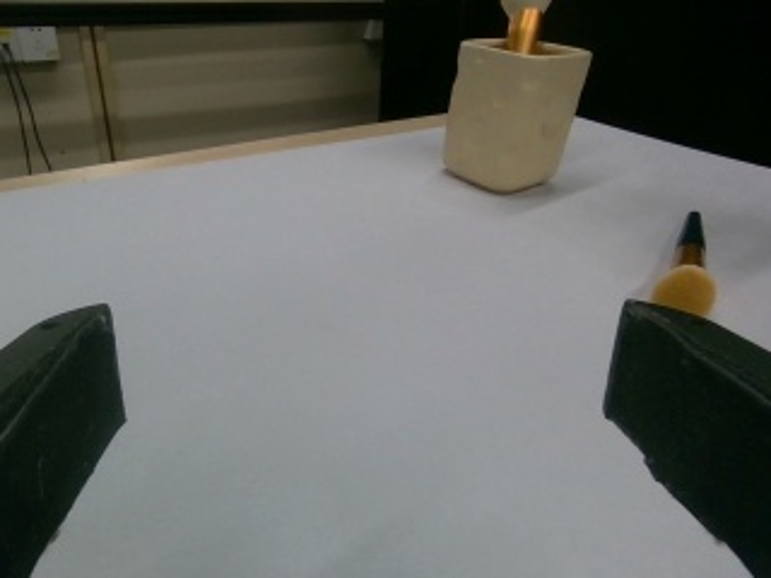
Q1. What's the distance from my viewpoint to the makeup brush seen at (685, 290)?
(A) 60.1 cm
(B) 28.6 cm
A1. (B) 28.6 cm

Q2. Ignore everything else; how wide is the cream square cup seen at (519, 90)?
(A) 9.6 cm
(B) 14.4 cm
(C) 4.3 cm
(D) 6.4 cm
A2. (A) 9.6 cm

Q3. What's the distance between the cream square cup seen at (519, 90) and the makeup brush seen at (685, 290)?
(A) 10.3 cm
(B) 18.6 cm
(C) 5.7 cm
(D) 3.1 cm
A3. (B) 18.6 cm

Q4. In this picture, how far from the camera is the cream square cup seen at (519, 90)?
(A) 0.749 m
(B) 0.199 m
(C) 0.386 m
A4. (C) 0.386 m

